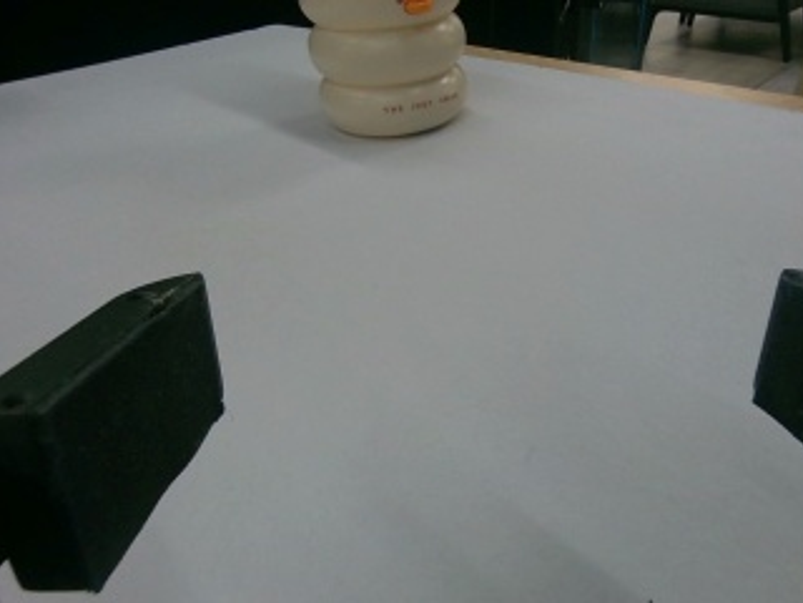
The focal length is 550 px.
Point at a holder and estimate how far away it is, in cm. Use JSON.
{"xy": [390, 76], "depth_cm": 33.2}
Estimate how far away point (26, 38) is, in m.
0.605
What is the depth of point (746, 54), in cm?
289.0
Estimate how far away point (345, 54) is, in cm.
32.7
